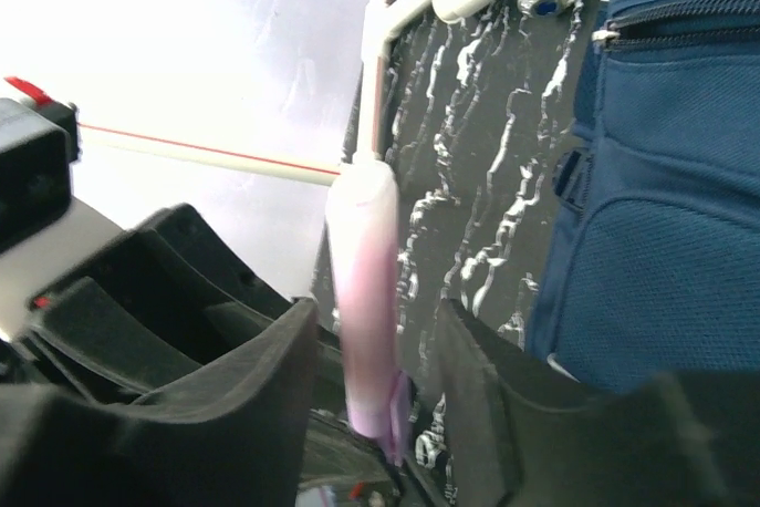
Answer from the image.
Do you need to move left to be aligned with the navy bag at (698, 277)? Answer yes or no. no
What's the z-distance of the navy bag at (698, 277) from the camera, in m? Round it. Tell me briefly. In camera coordinates, the navy bag at (698, 277) has a depth of 0.15 metres.
